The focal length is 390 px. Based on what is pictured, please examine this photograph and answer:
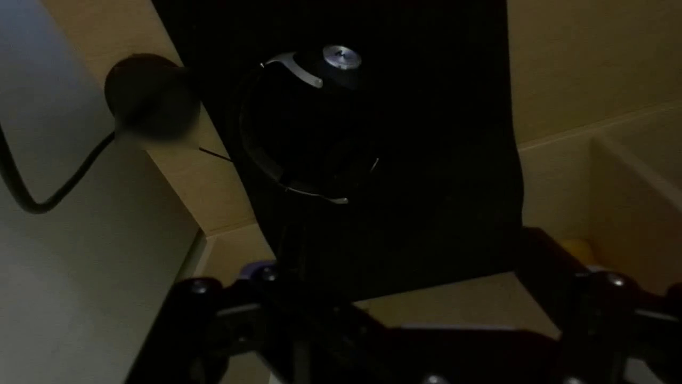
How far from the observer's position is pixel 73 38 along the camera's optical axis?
0.489 m

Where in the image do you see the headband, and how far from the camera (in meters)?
(261, 159), 0.566 meters

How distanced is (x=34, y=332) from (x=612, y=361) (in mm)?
873

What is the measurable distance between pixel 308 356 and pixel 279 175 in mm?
506

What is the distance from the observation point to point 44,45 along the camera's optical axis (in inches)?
31.48

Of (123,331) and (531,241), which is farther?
(123,331)

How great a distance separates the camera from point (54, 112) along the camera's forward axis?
2.602ft

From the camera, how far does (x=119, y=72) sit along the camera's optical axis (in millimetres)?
496

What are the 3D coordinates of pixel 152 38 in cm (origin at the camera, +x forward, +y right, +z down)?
(48.7, -23.5, -19.3)

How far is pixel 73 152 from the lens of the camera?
812 mm

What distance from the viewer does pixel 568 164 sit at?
1.901 ft

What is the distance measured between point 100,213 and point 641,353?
37.12 inches

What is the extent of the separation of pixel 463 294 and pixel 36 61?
0.934 m

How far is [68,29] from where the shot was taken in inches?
19.01

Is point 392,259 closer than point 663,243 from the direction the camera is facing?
No

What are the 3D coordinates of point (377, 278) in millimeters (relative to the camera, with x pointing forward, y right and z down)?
(712, 67, 153)

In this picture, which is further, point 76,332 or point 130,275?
point 130,275

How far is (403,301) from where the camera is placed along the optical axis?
2.356ft
